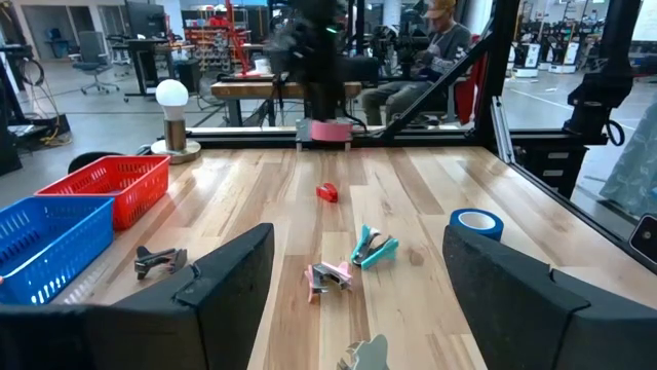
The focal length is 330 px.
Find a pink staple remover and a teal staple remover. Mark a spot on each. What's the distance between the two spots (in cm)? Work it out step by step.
Pink staple remover: pixel (320, 271), depth ≈ 34.7 cm
Teal staple remover: pixel (365, 256), depth ≈ 38.1 cm
Difference in the image plane ≈ 5.1 cm
Depth difference = 38.1 - 34.7 = 3.4 cm
Distance = √(difference in the image plane² + depth difference²) = √(5.1² + 3.4²) = 6.1 cm
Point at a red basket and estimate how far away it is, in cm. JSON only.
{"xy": [124, 173], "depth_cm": 54.9}
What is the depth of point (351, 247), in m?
0.410
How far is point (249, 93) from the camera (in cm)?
154.9
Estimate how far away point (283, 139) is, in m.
0.761
